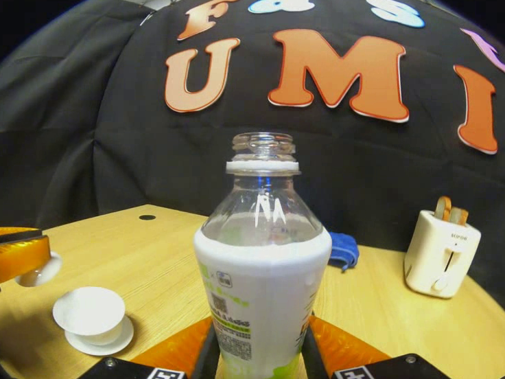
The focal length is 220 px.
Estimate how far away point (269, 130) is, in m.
0.495
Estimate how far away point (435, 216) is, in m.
0.354
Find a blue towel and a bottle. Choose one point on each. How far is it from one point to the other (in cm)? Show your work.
Blue towel: at (345, 248), depth ≈ 41.6 cm
Bottle: at (263, 240), depth ≈ 7.4 cm
Gap across the image ≈ 18.3 cm
Depth gap = 41.6 − 7.4 = 34.2 cm
Distance = √(gap across the image² + depth gap²) = √(18.3² + 34.2²) = 38.8 cm
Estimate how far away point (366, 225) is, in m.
0.491
